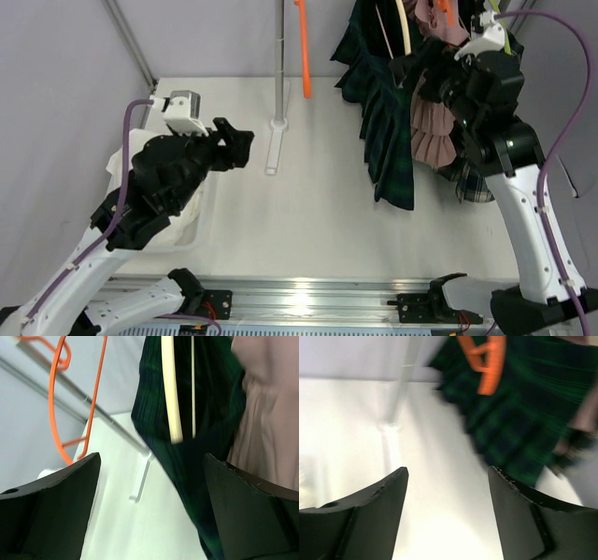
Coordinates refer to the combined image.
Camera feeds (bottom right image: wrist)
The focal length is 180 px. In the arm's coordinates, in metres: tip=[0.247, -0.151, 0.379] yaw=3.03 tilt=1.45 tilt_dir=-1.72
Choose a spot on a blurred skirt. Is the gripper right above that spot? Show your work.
Blurred skirt: pixel (518, 420)
Spot straight below the gripper: (402, 532)
Offset right in the image ≈ 0.239 m
Offset up in the image ≈ 0.248 m
Image right, in the arm's axes = (cos(yaw), sin(yaw)) = (cos(3.03), sin(3.03)) = (-0.994, 0.111)
Image up, in the arm's axes = (-sin(yaw), cos(yaw)) = (-0.111, -0.994)
Move = offset right × image right + offset up × image up = 0.239 × (-0.994, 0.111) + 0.248 × (-0.111, -0.994) = (-0.265, -0.220) m
New position = tip + move = (0.247, -0.151) + (-0.265, -0.220) = (-0.018, -0.371) m
Length of the move = √((-0.265)² + (-0.220)²) = 0.344 m
Lined up (within 0.02 m)? 0.344 ≥ 0.02, so no
